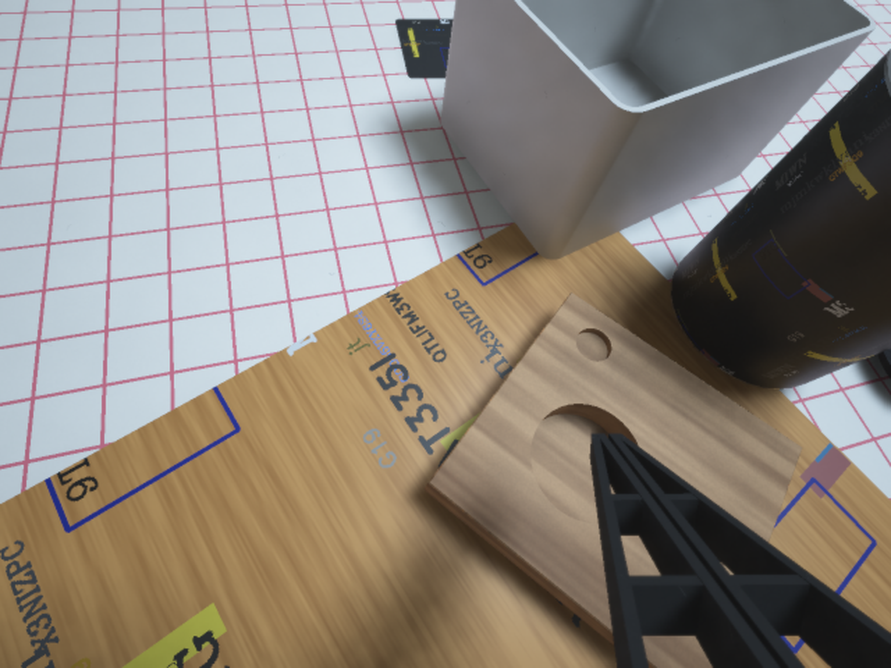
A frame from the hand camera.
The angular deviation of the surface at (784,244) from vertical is 0°.
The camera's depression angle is 63°.
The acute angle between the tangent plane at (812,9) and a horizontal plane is 90°.
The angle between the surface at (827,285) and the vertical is 0°.
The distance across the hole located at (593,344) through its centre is 14 mm.
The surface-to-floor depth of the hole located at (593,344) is 4 mm.
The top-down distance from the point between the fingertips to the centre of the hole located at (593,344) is 56 mm.
